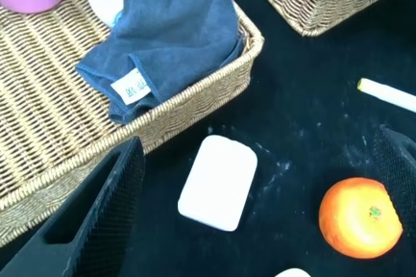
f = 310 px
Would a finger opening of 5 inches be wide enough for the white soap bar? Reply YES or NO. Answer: YES
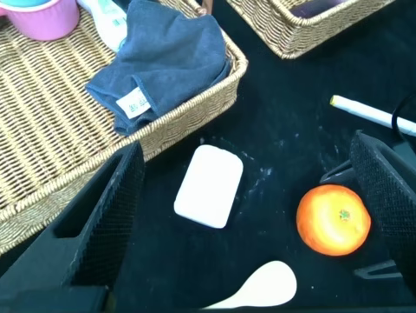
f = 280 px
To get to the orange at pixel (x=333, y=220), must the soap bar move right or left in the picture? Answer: right
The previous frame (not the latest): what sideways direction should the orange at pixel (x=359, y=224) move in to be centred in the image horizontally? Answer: left
